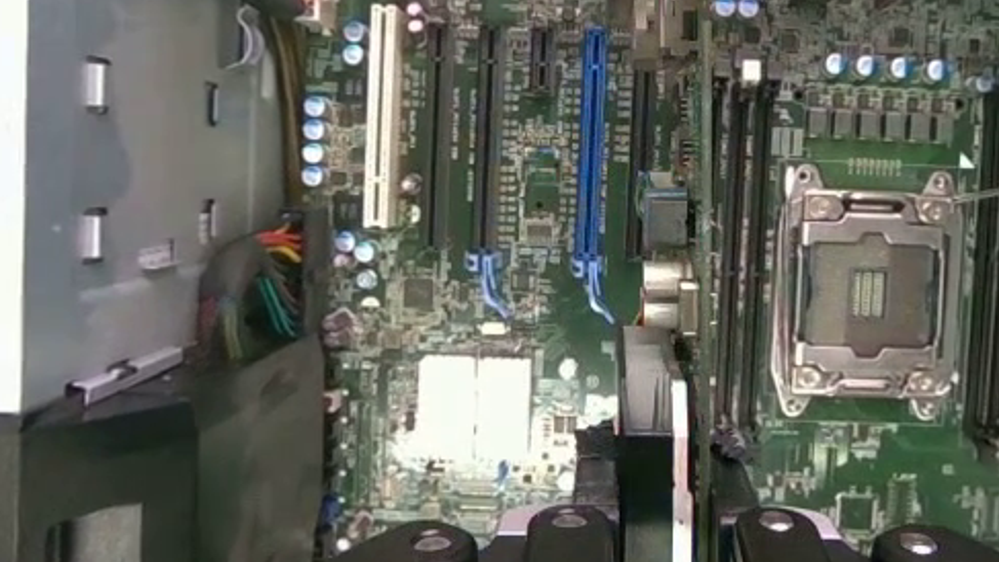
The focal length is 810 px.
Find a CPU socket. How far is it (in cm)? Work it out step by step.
Position in the image: (864, 298)
Endpoints: (859, 396), (872, 192)
Apparent size = √((872 - 859)² + (396 - 192)²) = 204 px
True size ≈ 8.4 cm
Depth = focal length · true size / apparent size = 810 · 8.4 / 204 = 33.4 cm
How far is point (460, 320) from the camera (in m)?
0.325
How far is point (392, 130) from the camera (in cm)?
31.5
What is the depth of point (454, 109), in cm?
32.1
